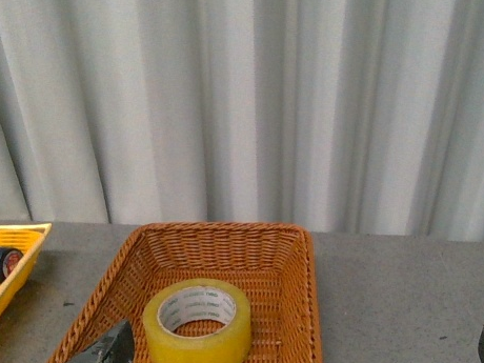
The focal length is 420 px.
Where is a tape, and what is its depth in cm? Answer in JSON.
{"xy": [189, 360], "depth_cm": 39.6}
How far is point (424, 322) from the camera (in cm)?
51.1
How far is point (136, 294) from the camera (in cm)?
52.3
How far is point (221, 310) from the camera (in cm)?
47.7
